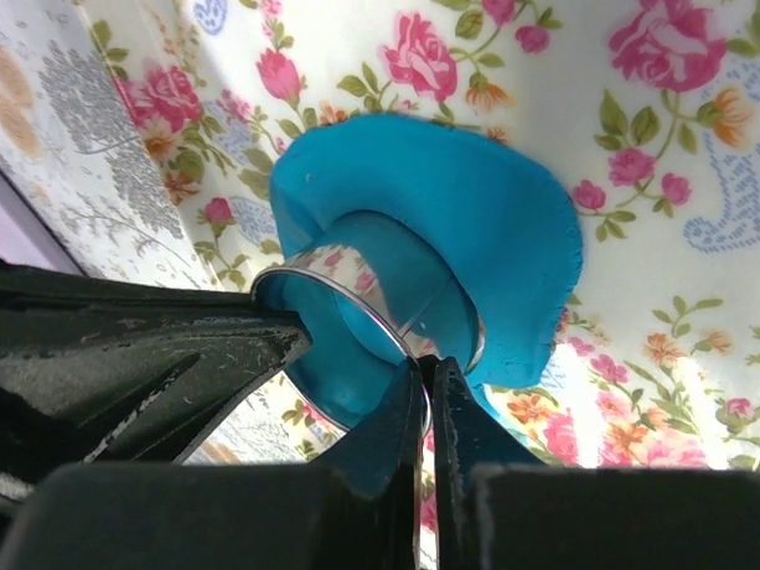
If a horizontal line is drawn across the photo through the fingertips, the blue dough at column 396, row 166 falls above it.
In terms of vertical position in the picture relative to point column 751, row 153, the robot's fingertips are further down.
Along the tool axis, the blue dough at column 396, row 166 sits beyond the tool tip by 3.8 centimetres.
